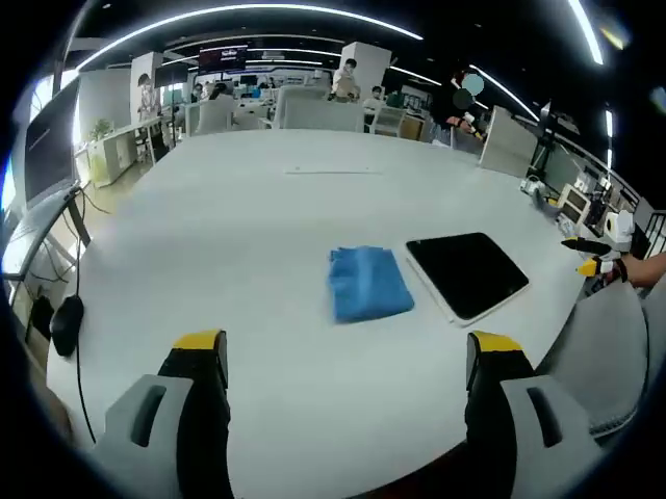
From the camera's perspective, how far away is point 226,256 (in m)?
0.282

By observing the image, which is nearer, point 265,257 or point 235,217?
point 265,257

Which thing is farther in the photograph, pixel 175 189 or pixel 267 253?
pixel 175 189

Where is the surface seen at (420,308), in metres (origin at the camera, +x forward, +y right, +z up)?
(0.256, 0.098, -0.078)

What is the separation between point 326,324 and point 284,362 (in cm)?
6.2

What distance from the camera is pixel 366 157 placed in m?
0.705

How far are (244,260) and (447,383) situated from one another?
294mm

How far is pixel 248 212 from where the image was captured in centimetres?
37.6

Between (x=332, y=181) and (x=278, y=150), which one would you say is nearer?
(x=332, y=181)

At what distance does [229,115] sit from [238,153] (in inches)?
58.99

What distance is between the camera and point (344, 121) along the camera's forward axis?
117.0 cm

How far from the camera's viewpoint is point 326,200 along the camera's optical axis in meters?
0.444

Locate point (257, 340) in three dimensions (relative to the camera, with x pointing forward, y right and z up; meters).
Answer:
(0.196, -0.086, -0.096)

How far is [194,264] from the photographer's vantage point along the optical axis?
25.8 cm

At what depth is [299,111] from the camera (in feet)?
3.523

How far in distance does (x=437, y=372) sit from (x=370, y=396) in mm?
78

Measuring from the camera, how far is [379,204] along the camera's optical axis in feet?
1.479
